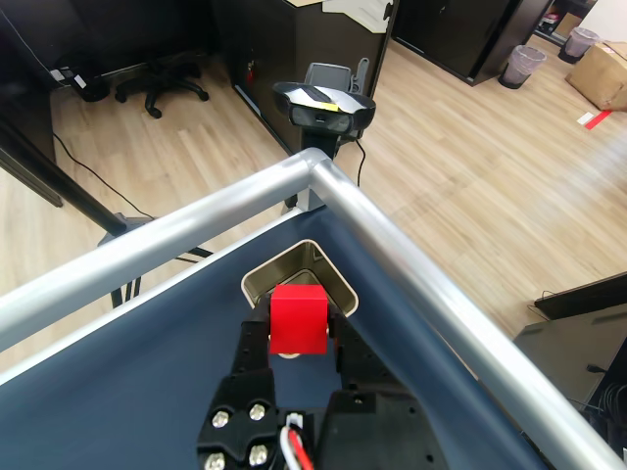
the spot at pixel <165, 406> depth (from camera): 0.23 metres
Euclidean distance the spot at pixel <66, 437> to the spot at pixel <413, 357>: 0.35 metres
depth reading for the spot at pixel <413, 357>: 0.27 metres
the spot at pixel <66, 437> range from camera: 0.22 metres
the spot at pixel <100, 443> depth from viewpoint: 0.22 metres
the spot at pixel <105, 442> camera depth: 0.22 metres
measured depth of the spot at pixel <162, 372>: 0.24 metres
